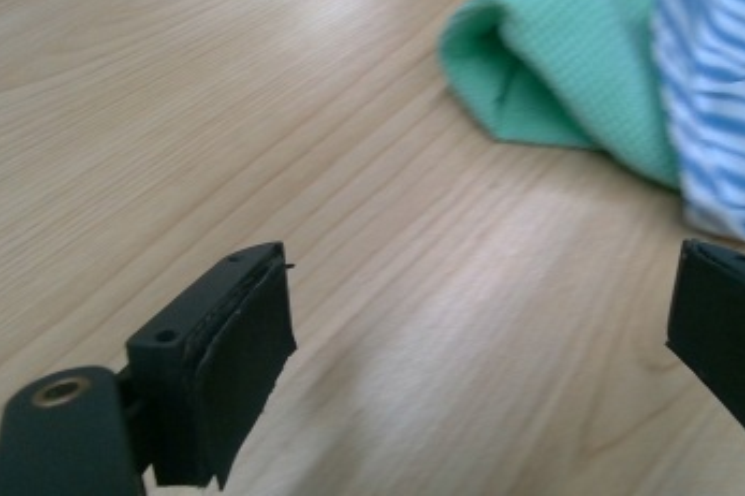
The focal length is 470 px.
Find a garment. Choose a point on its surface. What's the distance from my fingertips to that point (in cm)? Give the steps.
Where the fingertips would meet: at (469, 269), depth ≈ 11.4 cm
Garment: at (544, 46), depth ≈ 14.1 cm
Forward = object depth - fingertip depth = 14.1 - 11.4 = 2.7 cm
Right of the fingertips ≈ 2.5 cm
Down from the fingertips ≈ -6.6 cm
Straight-line distance = sqrt(forward^2 + right^2 + down^2) = sqrt(2.7^2 + 2.5^2 + (-6.6)^2) = 7.6 cm
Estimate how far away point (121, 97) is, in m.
0.170
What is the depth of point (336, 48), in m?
0.179
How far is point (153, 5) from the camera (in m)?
0.192
